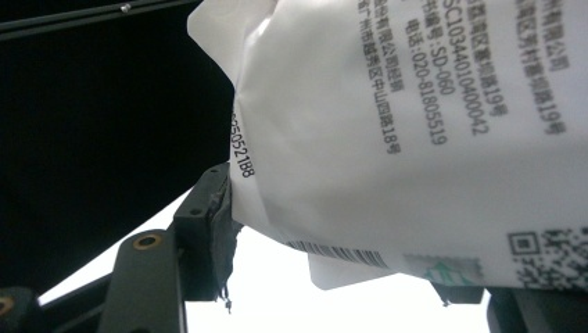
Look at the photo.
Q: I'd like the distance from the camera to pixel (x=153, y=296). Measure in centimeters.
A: 5.7 centimeters or so.
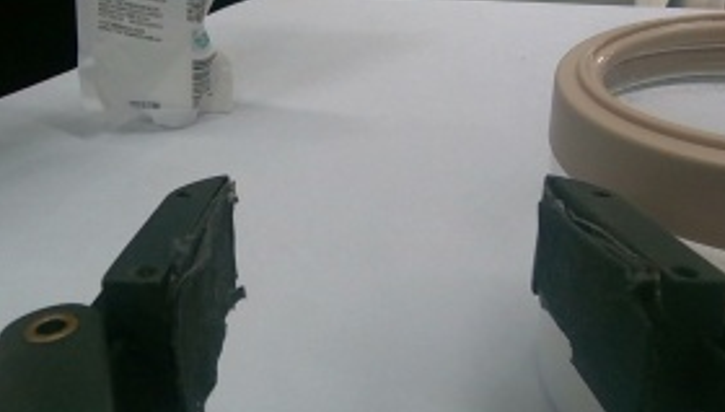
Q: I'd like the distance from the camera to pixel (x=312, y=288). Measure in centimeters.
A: 21.5 centimeters or so.
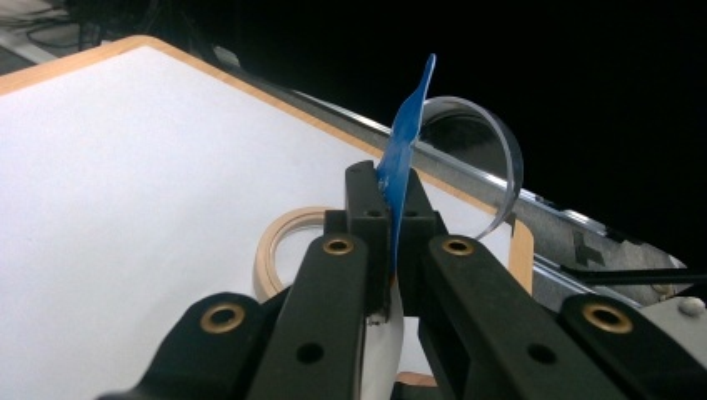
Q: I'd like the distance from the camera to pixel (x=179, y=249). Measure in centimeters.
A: 28.2 centimeters or so.
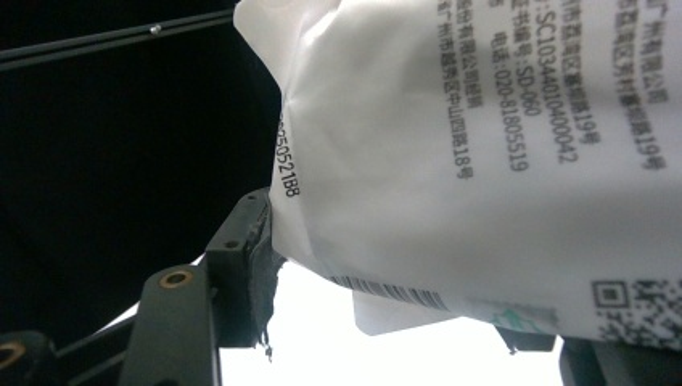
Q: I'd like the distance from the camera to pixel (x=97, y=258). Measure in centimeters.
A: 82.2 centimeters or so.
